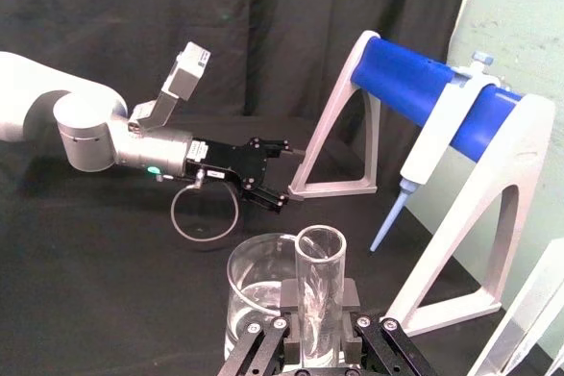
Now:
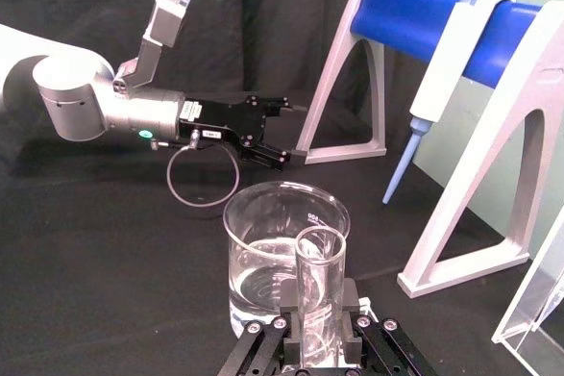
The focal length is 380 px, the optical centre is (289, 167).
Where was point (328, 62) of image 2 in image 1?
[328, 105]
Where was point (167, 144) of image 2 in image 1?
[172, 177]
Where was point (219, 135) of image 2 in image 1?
[223, 175]
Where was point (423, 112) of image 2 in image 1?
[412, 175]
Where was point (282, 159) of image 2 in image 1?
[280, 203]
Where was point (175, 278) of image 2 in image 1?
[174, 311]
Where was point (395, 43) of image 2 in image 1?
[391, 102]
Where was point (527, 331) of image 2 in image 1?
out of view
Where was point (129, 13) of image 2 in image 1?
[139, 37]
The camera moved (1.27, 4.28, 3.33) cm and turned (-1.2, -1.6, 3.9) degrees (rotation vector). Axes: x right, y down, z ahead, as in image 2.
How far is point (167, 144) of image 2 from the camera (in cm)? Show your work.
Match in image 1: (172, 177)
Lens distortion: small
Corrected for the turn = (172, 177) rotated by (1.2, 1.6, -3.9) degrees = (184, 177)
Disparity in y = 177 − 144 = 33 px
Pixels from centre = 177 − 167 = 10 px
Depth = (focal length × move down − pixels from centre × move ahead) / disparity = (380 × 4.28 − 10 × 3.33) / 33 = (1626.4 − 33.3) / 33 = 1593.1 / 33 = 48.3 cm
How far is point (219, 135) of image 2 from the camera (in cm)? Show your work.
Match in image 1: (223, 175)
Lens distortion: small
Corrected for the turn = (223, 175) rotated by (1.2, 1.6, -3.9) degrees = (234, 171)
Disparity in y = 171 − 135 = 36 px
Pixels from centre = 171 − 167 = 4 px
Depth = (focal length × move down − pixels from centre × move ahead) / disparity = (380 × 4.28 − 4 × 3.33) / 36 = (1626.4 − 13.32) / 36 = 1613.08 / 36 = 44.8 cm
